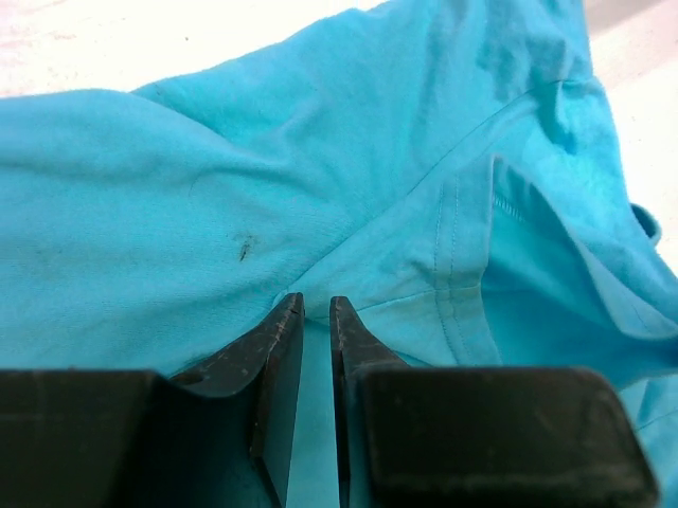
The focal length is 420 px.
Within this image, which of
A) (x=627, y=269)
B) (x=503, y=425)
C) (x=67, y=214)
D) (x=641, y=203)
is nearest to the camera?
(x=503, y=425)

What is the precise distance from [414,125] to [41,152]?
0.505 feet

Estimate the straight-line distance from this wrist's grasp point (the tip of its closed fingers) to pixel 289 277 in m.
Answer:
0.023

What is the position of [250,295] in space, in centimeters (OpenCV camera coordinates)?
(-3.1, 1.5, 16.1)

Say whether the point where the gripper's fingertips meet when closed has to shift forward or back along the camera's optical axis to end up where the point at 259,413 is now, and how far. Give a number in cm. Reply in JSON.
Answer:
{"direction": "back", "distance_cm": 8.0}

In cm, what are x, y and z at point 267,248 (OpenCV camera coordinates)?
(-2.5, -0.4, 16.4)

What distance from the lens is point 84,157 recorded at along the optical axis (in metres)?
0.138

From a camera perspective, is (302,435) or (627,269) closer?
(302,435)

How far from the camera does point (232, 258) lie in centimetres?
15.9

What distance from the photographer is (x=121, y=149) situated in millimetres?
142

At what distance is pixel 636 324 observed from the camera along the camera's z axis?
0.166m

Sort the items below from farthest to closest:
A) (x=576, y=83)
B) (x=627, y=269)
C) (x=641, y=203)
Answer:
(x=641, y=203) → (x=576, y=83) → (x=627, y=269)

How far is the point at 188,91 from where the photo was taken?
160 mm

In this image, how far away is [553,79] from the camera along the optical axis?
0.677 ft

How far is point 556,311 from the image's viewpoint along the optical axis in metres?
0.184

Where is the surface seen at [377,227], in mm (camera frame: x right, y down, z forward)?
(20, -13, 181)

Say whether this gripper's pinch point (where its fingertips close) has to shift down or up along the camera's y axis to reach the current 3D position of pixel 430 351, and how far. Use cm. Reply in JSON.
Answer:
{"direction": "down", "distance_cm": 2.5}

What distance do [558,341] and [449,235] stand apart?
0.072m

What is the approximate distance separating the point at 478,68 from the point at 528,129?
0.136 feet

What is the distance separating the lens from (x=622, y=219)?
20.7 centimetres

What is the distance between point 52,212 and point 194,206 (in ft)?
0.149

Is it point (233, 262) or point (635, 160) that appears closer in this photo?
point (233, 262)

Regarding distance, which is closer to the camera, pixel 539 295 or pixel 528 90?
pixel 539 295

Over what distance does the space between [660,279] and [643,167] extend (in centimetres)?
11.6

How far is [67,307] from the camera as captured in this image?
0.135 meters

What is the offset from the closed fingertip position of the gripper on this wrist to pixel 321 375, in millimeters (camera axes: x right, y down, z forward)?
(1, 32, 24)

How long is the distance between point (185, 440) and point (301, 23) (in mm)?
195
